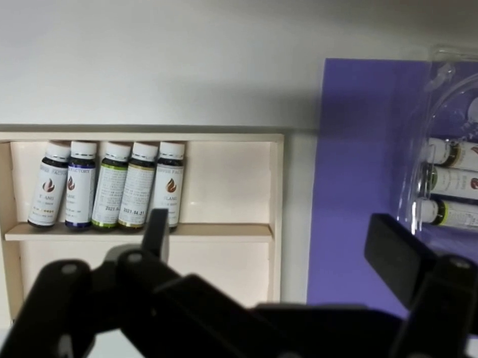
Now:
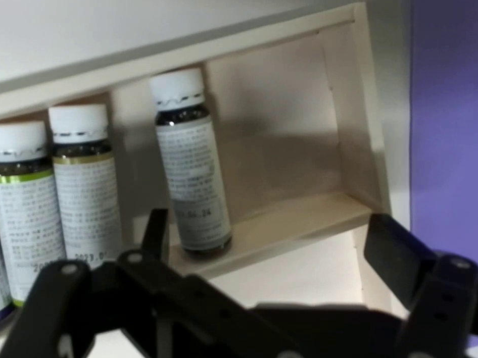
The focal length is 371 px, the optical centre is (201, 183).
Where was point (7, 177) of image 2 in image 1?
[109, 166]
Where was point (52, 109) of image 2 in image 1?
[135, 143]
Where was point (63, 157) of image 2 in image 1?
[133, 164]
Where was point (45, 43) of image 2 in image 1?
[141, 113]
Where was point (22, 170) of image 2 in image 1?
[115, 164]
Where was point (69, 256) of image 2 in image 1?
[122, 208]
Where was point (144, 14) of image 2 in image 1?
[186, 111]
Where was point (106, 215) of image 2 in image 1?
[142, 195]
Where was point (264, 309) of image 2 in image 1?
on the gripper
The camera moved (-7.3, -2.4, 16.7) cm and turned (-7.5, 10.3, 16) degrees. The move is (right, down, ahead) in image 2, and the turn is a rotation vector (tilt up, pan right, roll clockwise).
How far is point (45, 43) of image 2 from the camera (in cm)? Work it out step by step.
Match in image 1: (141, 113)
Lens distortion: small
Without the rotation = (141, 113) rotated by (7.5, -10.3, -16) degrees = (41, 88)
Disparity in y = 88 - 43 = 45 px
Pixels from centre = 88 - 183 = -95 px
Depth = (focal length * move down - pixels from centre * move ahead) / disparity = (371 * (-2.4) - (-95) * 16.7) / 45 = (-890.4 - (-1586.5)) / 45 = 696.1 / 45 = 15.5 cm
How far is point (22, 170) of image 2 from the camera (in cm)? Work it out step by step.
Match in image 1: (115, 164)
Lens distortion: small
Without the rotation = (115, 164) rotated by (7.5, -10.3, -16) degrees = (31, 149)
Disparity in y = 149 - 170 = -21 px
Pixels from centre = 149 - 183 = -34 px
Depth = (focal length * move down - pixels from centre * move ahead) / disparity = (371 * (-2.4) - (-34) * 16.7) / (-21) = (-890.4 - (-567.8)) / (-21) = -322.6 / (-21) = 15.4 cm
